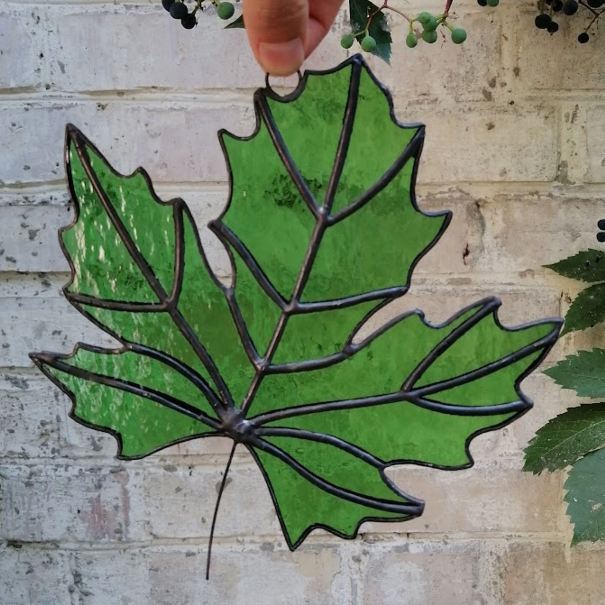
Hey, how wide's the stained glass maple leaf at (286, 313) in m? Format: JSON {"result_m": 0.172}
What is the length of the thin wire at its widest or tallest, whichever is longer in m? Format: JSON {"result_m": 0.050}
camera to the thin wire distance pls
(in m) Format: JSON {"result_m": 0.346}
